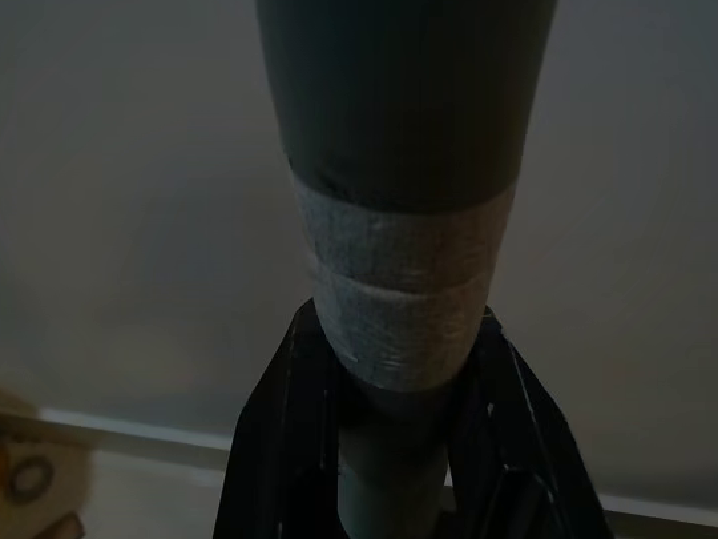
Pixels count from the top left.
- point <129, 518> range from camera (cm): 82.9
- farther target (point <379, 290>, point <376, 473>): point <376, 473>
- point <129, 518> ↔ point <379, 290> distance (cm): 92.2
